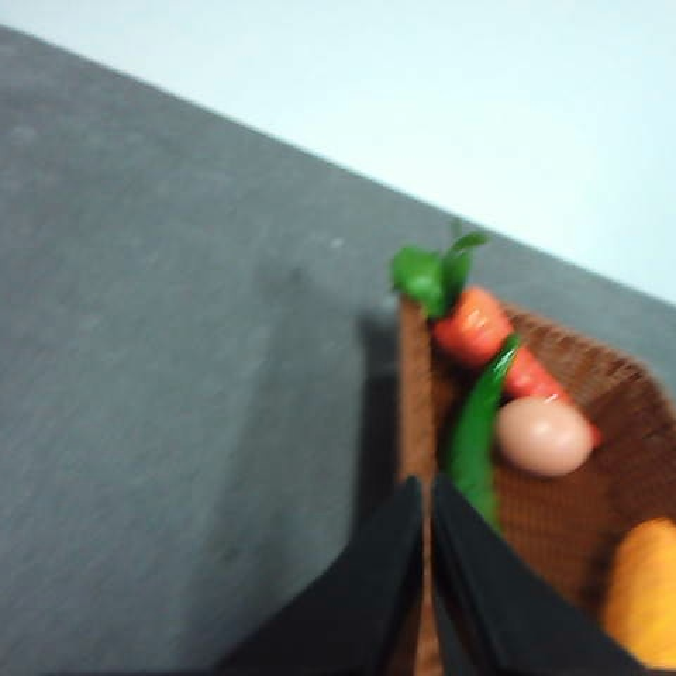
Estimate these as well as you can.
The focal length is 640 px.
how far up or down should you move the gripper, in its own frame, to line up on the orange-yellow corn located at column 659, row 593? 5.2 in down
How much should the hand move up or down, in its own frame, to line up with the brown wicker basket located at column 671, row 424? 4.9 in down
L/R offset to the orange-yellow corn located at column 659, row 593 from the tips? 4.0 in right
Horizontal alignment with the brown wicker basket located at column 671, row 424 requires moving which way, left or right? right
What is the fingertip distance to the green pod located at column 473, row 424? ~9.1 in
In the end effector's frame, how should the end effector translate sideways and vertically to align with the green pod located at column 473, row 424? 1.0 in right, 3.8 in down
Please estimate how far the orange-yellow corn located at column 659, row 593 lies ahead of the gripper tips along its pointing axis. ~4.7 in
